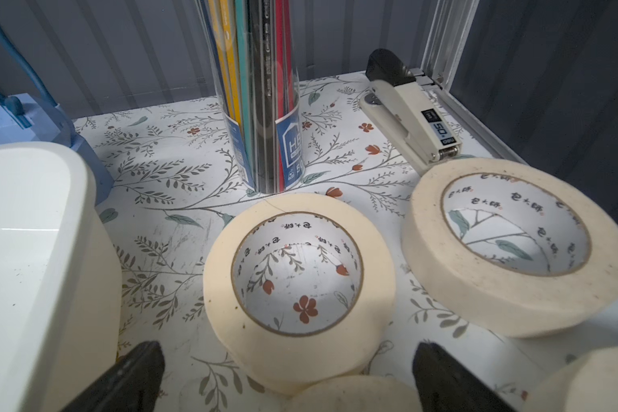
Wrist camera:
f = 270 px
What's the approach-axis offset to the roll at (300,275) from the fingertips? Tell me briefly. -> Looking down the gripper's axis, the fingertips are behind the roll at (300,275) by 3.9 in.
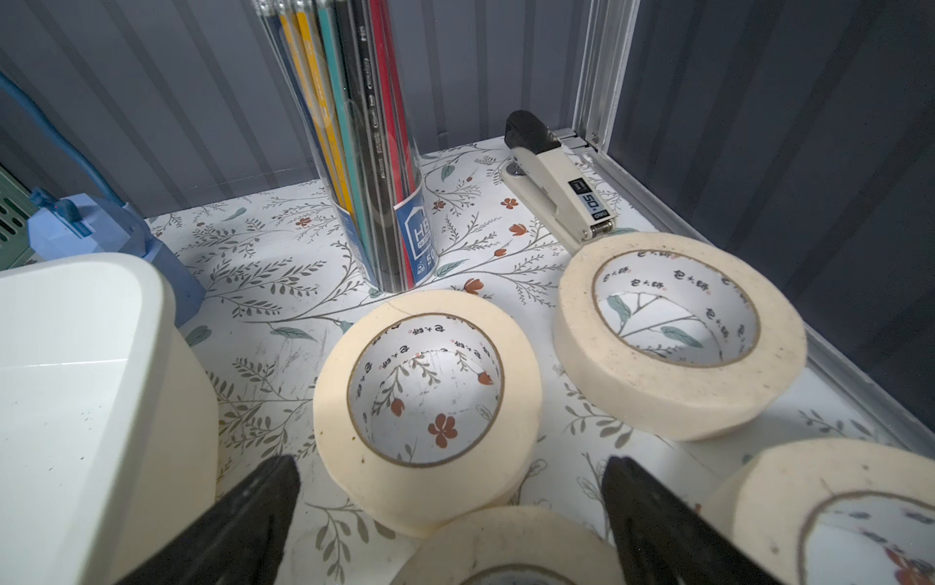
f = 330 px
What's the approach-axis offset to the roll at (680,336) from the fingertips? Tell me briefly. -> Looking down the gripper's axis, the fingertips are behind the roll at (680,336) by 4.5 in.
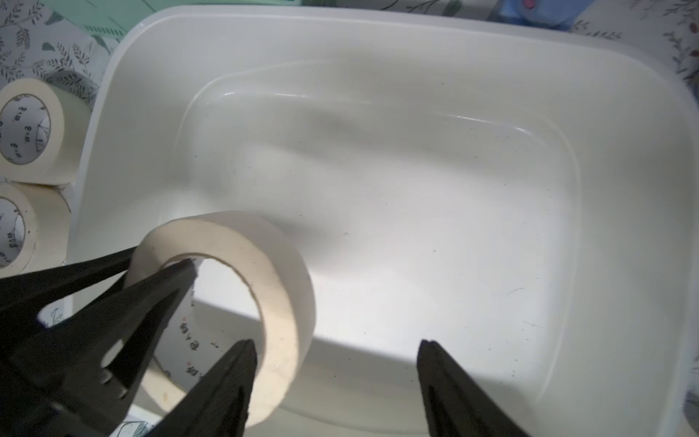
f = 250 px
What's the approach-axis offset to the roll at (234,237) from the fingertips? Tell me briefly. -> Looking down the gripper's axis, the fingertips are behind the roll at (234,237) by 2.0 in.
